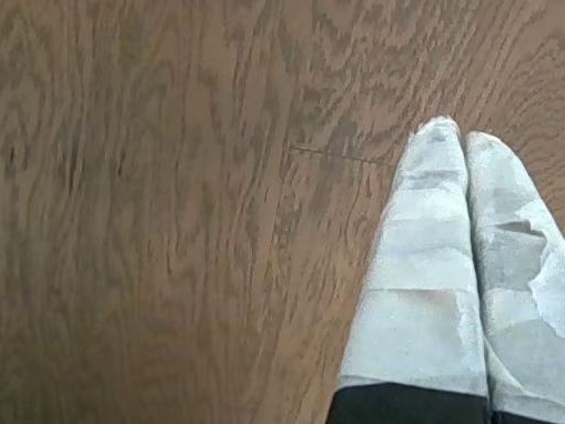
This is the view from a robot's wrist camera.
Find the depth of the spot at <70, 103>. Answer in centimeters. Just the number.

61.2

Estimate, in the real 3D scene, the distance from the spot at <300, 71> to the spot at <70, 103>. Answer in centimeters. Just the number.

18.9

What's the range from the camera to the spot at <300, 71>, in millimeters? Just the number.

583

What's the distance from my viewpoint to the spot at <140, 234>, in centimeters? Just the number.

60.8

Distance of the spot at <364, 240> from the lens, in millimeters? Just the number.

580

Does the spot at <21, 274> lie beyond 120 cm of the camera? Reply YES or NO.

NO

